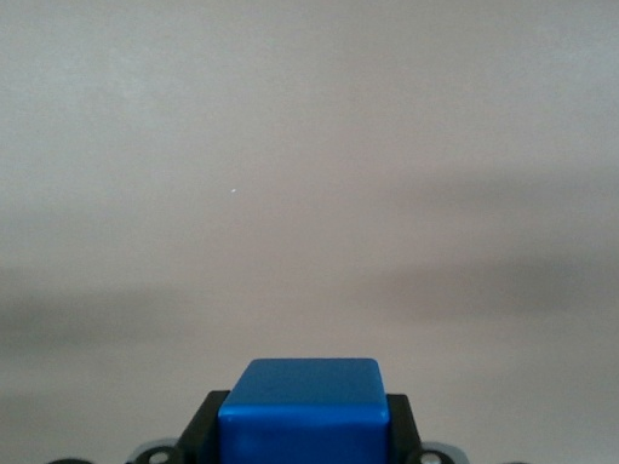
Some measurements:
Give the depth of the blue cube @ (304, 447) relative to the camera. Give it in cm. A rough figure will do. Write numbers in words.
=> thirteen centimetres
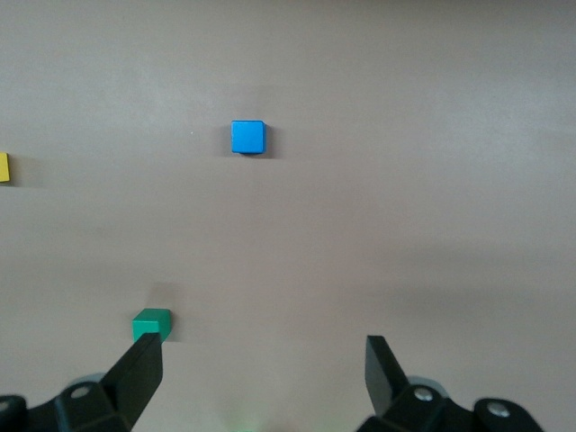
Give the depth of the green cube @ (152, 323) relative to the camera. Give it in cm. A rough figure will do. Write numbers in words.
=> sixty-one centimetres
